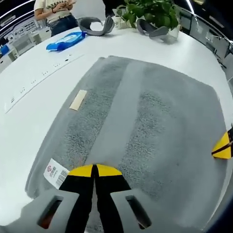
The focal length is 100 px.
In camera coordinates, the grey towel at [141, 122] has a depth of 144 mm.
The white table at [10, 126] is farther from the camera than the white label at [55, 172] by 36 mm.
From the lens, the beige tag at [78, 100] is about 162 mm away.
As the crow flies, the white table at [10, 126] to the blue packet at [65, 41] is 376 mm.
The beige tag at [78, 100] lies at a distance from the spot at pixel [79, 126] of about 49 mm.
